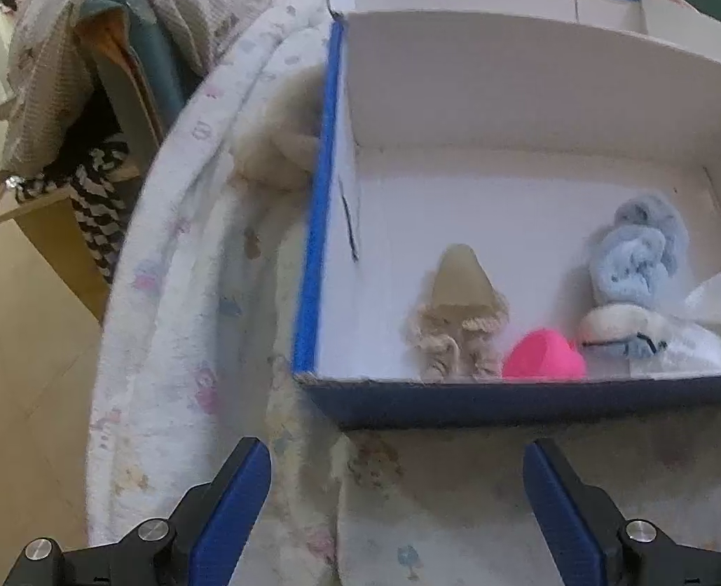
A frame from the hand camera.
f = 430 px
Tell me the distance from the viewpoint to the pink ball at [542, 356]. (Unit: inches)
I'd say 8.3 inches.
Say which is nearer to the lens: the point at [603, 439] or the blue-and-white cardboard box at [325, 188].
It's the blue-and-white cardboard box at [325, 188].
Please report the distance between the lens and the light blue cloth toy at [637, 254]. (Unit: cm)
Looks like 22.4 centimetres.
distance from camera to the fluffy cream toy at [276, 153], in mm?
Depth: 334 millimetres.
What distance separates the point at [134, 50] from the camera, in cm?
Maybe 39.2 centimetres.
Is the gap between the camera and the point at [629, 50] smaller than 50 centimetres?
yes
